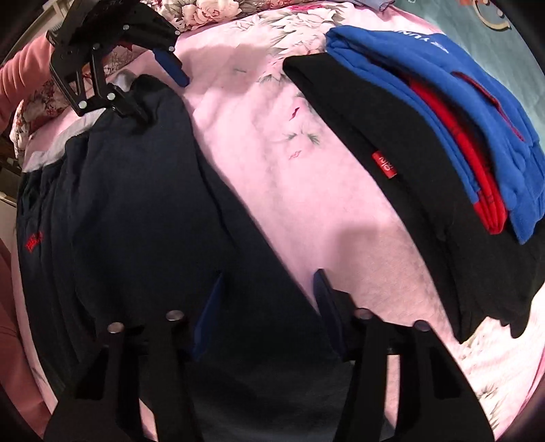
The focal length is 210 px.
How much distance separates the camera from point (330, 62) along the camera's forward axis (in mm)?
130

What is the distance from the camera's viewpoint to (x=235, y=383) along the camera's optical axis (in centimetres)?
11.0

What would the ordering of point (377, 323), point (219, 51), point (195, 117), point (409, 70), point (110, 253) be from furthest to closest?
point (219, 51) → point (195, 117) → point (110, 253) → point (409, 70) → point (377, 323)

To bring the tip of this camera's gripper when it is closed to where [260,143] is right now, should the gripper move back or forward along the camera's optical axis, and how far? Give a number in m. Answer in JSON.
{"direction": "forward", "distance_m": 0.020}

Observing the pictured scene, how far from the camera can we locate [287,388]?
106 mm

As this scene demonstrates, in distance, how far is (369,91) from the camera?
0.382 feet

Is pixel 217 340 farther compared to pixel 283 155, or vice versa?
pixel 283 155

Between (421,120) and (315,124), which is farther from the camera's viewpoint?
(315,124)

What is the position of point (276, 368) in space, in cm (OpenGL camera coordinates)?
(0.4, -9.5, -11.0)

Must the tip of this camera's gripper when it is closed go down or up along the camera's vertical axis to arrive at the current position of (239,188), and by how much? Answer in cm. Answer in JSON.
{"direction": "up", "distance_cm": 5.9}

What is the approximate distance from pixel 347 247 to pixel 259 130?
0.354ft

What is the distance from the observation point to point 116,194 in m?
0.143

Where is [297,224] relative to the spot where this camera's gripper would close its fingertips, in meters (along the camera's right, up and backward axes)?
(0.016, 0.035, -0.003)

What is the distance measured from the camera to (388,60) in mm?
99

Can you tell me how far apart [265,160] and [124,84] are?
7.95 inches

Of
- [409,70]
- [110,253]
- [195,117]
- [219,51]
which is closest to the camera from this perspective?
[409,70]

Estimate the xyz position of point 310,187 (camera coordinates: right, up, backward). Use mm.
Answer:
(27, 23, -137)

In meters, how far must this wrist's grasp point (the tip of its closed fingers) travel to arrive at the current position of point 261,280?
0.008

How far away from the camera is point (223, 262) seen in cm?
12.6

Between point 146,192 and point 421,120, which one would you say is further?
point 146,192

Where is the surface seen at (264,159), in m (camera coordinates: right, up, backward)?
(-0.004, 0.044, -0.146)

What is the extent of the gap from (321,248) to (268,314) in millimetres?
52

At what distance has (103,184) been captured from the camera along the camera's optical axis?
14.6 cm

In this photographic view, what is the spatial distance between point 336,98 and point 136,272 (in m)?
0.194

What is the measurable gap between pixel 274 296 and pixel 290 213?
5.3 centimetres

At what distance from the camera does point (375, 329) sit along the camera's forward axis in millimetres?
63

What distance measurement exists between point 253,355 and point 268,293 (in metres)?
0.044
